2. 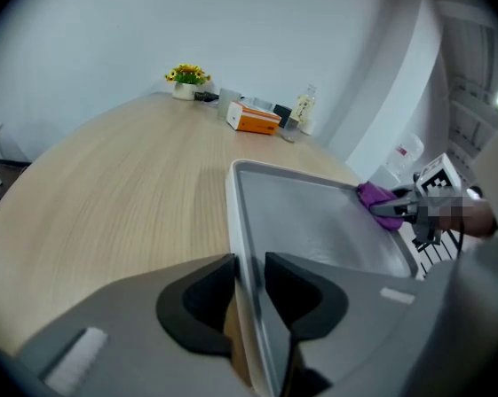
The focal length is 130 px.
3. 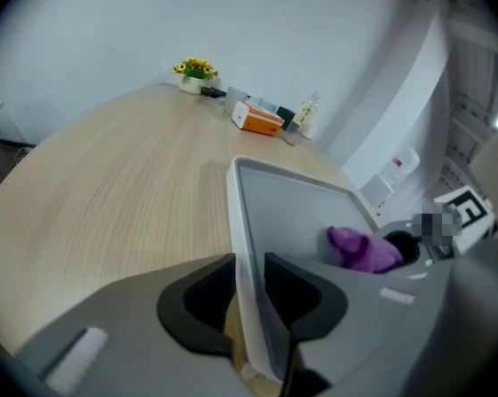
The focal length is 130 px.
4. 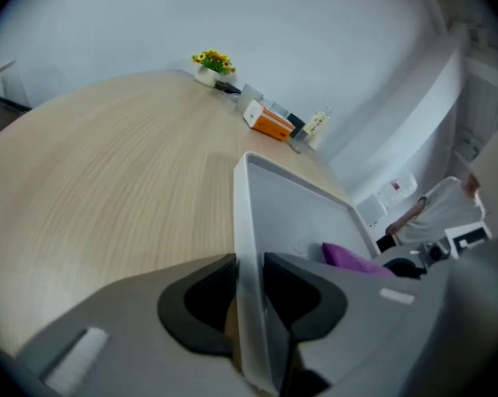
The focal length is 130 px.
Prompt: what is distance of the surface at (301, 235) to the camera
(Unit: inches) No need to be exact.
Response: 6in.

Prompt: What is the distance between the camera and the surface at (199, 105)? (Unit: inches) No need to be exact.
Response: 12in.

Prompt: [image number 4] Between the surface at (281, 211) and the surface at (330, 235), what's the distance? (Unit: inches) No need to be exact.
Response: 4in.

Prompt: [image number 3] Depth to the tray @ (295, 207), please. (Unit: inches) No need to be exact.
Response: 8in.

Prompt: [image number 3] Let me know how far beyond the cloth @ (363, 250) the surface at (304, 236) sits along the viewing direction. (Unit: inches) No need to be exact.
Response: 2in.

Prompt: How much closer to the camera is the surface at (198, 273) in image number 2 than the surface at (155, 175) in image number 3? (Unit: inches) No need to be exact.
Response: 3in.

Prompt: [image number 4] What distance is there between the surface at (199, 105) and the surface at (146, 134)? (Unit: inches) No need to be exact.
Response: 9in.

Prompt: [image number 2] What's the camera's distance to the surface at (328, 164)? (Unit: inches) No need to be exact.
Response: 18in.

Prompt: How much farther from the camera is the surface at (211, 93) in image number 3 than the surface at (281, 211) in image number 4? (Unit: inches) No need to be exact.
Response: 14in.

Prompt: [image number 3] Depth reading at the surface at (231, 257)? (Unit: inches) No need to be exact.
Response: 4in.

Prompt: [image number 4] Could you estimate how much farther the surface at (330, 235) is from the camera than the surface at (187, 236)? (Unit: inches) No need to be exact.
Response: 3in.

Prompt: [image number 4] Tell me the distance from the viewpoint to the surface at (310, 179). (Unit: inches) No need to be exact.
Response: 15in.

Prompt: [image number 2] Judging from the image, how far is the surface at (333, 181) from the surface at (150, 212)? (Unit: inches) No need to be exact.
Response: 12in.

